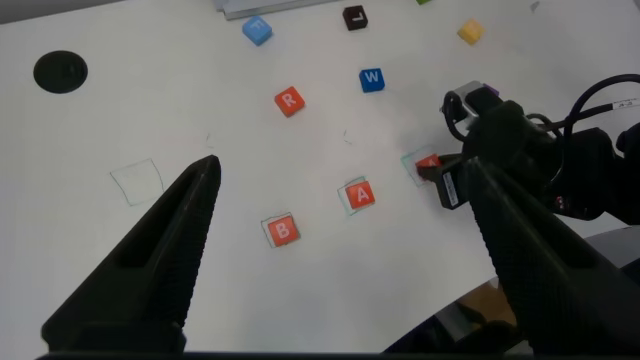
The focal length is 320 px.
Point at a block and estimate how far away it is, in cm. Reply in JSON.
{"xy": [256, 29], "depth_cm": 44.7}
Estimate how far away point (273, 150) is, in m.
0.432
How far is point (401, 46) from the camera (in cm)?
50.8
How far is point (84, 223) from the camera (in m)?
0.370
